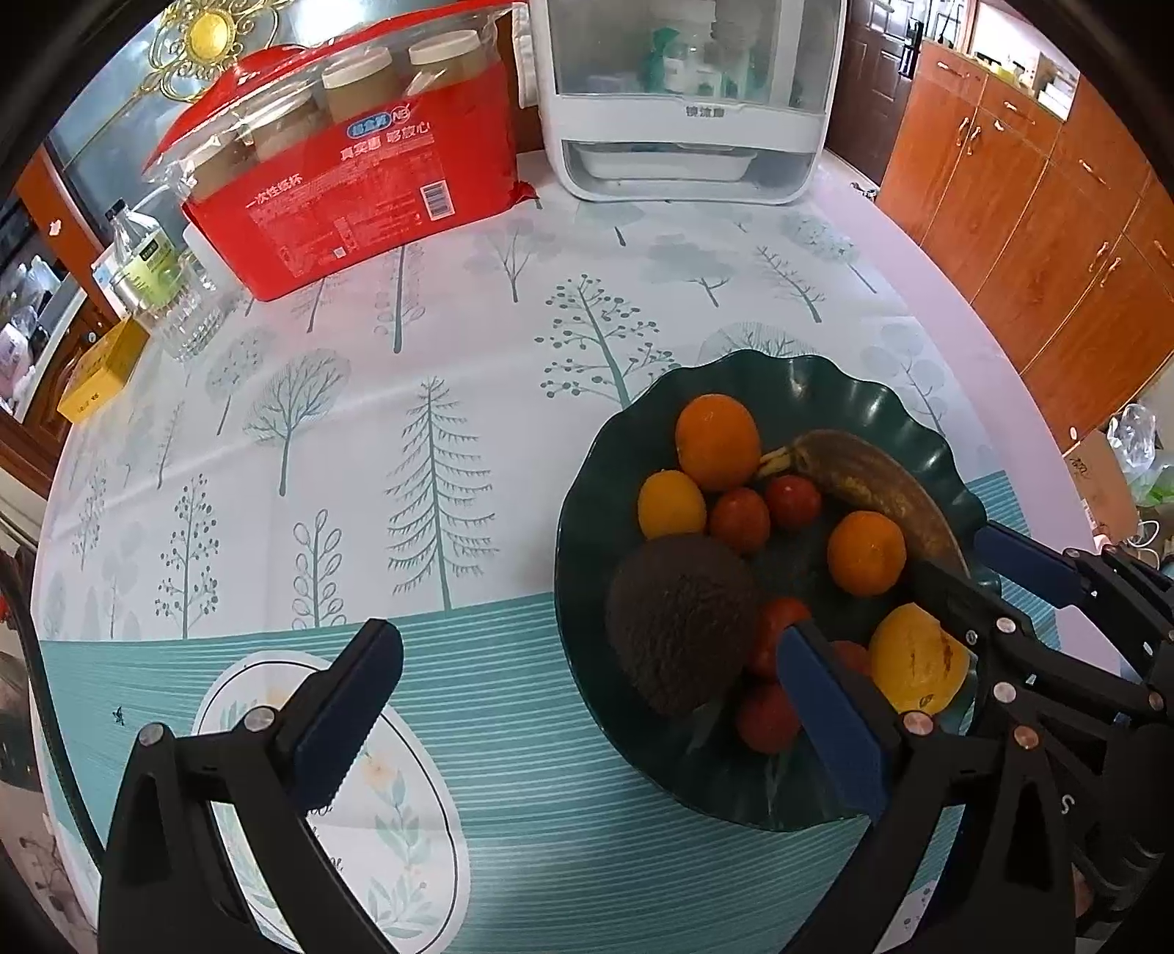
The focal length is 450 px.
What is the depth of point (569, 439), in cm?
24.7
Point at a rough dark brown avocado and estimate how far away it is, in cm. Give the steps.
Pixel: (682, 601)
Edge pixels: (618, 655), (752, 579)
Apparent span = sqrt((752 - 618)**2 + (655 - 579)**2) = 154 px
Physical span ~ 5.6 cm
Depth = focal length * physical span / apparent span = 450 * 5.6 / 154 = 16.4 cm
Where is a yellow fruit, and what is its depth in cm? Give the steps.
Pixel: (670, 505)
Edge pixels: (637, 507), (703, 498)
Apparent span = sqrt((703 - 637)**2 + (507 - 498)**2) = 67 px
Physical span ~ 3.0 cm
Depth = focal length * physical span / apparent span = 450 * 3.0 / 67 = 20.1 cm
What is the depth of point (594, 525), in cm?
20.1
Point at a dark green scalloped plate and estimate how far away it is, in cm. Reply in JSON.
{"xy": [695, 756], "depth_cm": 16.0}
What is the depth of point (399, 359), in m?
0.281
